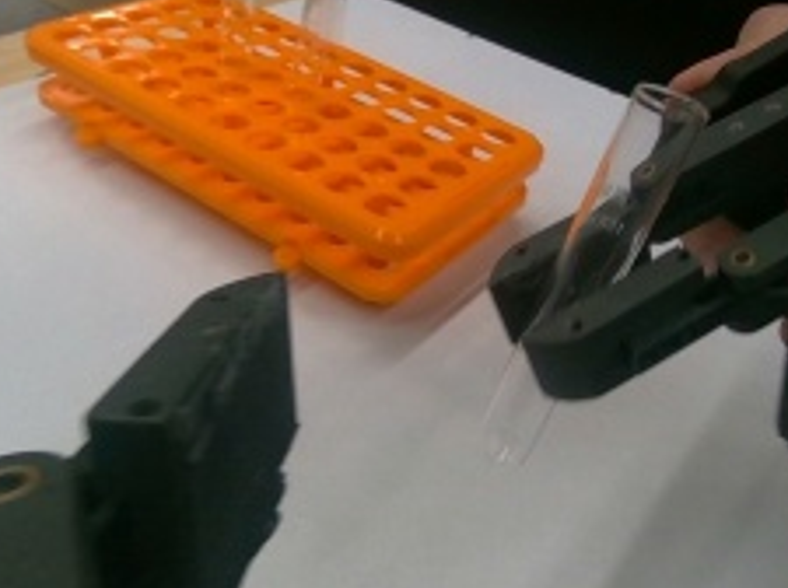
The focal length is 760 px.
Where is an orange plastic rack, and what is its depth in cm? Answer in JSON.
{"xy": [320, 145], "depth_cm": 33.9}
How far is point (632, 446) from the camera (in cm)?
29.9
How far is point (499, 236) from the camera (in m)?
0.392
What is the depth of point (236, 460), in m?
0.080
